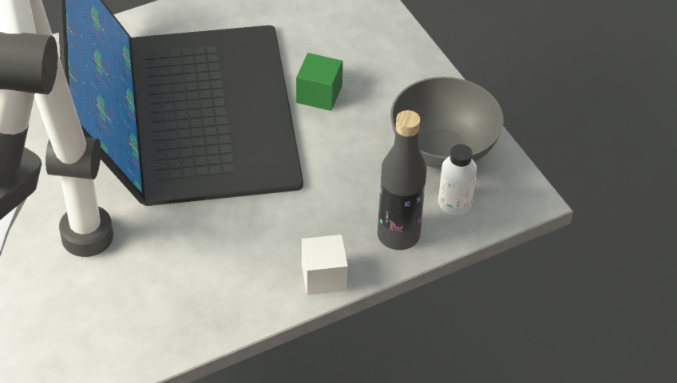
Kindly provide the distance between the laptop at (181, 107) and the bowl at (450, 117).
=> Close to 0.40 m.
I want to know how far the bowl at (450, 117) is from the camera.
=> The depth is 2.16 m.
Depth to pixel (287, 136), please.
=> Looks like 2.13 m.
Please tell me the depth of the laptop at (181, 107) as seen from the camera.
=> 2.16 m or so.
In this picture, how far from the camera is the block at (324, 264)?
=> The block at (324, 264) sits about 1.92 m away.
